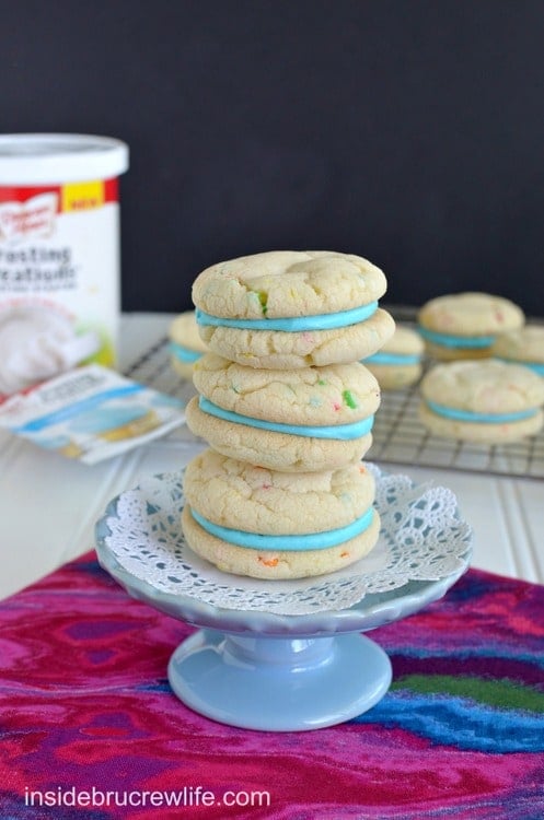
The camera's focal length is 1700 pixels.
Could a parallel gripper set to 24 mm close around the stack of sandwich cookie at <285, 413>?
nope

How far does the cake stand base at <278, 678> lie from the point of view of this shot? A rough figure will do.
568 mm

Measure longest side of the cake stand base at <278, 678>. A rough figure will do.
74 mm

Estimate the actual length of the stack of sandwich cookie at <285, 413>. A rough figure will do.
105 mm

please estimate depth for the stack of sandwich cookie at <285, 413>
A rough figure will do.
537 mm

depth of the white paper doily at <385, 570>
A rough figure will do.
565 mm

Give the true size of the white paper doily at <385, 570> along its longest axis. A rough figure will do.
121 mm

